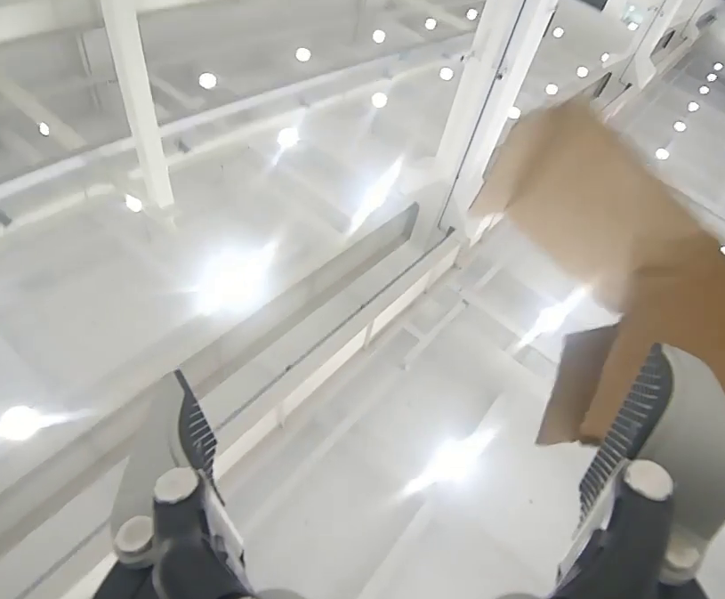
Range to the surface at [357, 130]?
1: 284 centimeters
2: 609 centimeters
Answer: 2
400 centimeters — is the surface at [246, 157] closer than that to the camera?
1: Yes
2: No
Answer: 2
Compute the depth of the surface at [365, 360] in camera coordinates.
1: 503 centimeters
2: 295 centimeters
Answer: 1
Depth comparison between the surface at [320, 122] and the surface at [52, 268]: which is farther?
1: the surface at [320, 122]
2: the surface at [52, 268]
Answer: 1
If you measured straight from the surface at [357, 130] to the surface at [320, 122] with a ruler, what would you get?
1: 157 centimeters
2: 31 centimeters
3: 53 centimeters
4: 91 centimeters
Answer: 3
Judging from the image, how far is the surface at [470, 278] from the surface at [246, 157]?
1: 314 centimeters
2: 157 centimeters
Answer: 1
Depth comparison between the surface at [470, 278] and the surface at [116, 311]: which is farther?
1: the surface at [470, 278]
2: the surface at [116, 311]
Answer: 1
